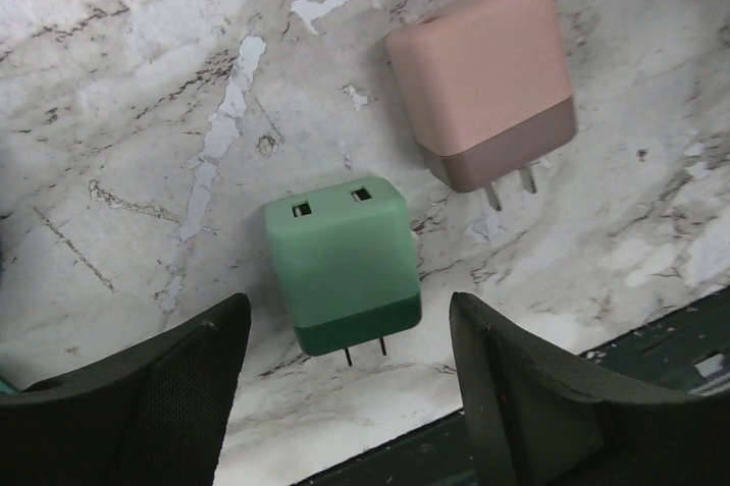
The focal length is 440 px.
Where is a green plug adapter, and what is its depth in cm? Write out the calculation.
Position in the image: (342, 263)
Edge pixels: (327, 186), (366, 341)
Span in the image = sqrt((366 - 327)^2 + (341 - 186)^2) = 160 px
Actual span: about 4.9 cm
Depth = focal length * actual span / span in the image = 440 * 4.9 / 160 = 13.5 cm
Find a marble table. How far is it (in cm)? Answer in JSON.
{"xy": [88, 119], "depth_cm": 11.6}
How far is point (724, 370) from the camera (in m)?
0.249
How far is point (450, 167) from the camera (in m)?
0.121
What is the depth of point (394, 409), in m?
0.195
